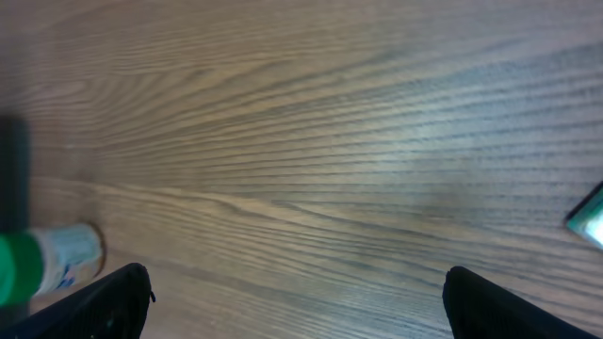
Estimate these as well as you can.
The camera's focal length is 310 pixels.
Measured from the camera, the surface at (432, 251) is 0.206 meters away.
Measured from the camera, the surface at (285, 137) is 0.254 meters away.
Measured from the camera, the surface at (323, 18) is 0.243 meters away.
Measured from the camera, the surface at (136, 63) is 0.331 meters away.
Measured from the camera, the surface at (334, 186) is 0.236 meters away.
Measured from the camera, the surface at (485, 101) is 0.196 meters away.
